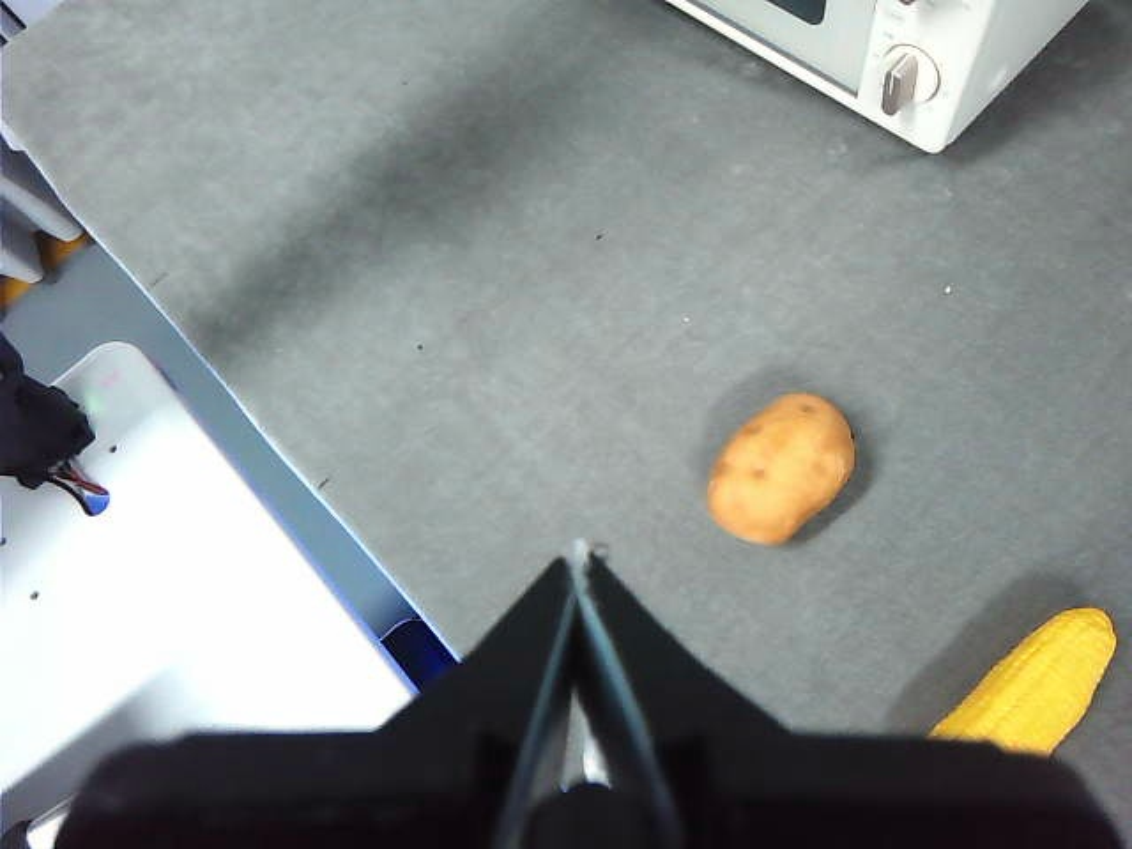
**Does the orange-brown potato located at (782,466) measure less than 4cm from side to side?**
No.

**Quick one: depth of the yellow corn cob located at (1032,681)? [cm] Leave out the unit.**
37.8

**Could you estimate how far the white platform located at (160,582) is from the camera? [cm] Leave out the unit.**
50.5

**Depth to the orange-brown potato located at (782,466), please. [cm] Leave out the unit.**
41.7

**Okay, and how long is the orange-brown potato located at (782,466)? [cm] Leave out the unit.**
9.1

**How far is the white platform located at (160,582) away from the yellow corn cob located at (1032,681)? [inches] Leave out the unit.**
19.5

